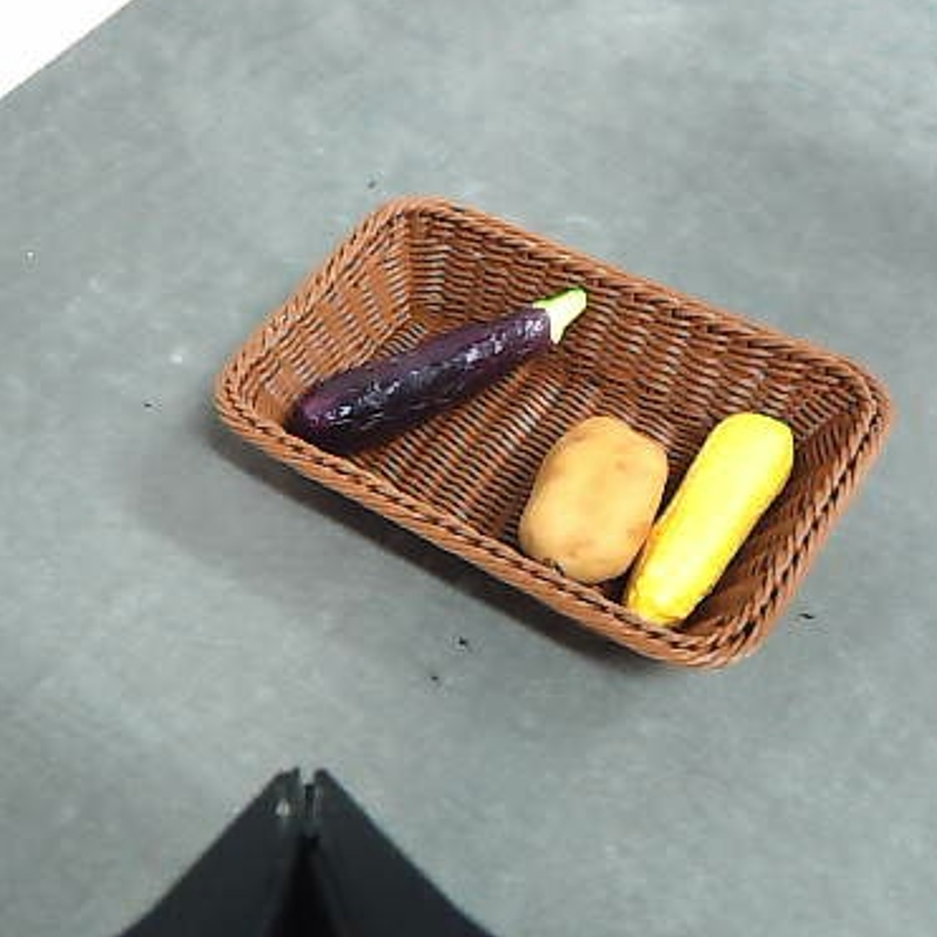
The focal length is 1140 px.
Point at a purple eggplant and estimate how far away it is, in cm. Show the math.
Pixel: (364, 405)
Opposite edges: (294, 431), (561, 332)
Span in the image = sqrt((561 - 294)**2 + (431 - 332)**2) = 285 px
Physical span ~ 15.7 cm
Distance = focal length * physical span / span in the image = 1140 * 15.7 / 285 = 62.8 cm
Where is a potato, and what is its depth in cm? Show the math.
Pixel: (599, 486)
Opposite edges: (539, 471), (649, 526)
Span in the image = sqrt((649 - 539)**2 + (526 - 471)**2) = 123 px
Physical span ~ 6.1 cm
Distance = focal length * physical span / span in the image = 1140 * 6.1 / 123 = 56.5 cm
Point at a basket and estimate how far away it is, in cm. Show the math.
Pixel: (655, 359)
Opposite edges: (313, 275), (817, 548)
Span in the image = sqrt((817 - 313)**2 + (548 - 275)**2) = 573 px
Physical span ~ 29.9 cm
Distance = focal length * physical span / span in the image = 1140 * 29.9 / 573 = 59.5 cm
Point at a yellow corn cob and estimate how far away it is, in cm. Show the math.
Pixel: (741, 468)
Opposite edges: (674, 495), (742, 538)
Span in the image = sqrt((742 - 674)**2 + (538 - 495)**2) = 80 px
Physical span ~ 3.7 cm
Distance = focal length * physical span / span in the image = 1140 * 3.7 / 80 = 52.7 cm
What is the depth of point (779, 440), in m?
0.554
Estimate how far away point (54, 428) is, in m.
0.675
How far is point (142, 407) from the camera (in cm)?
67.8
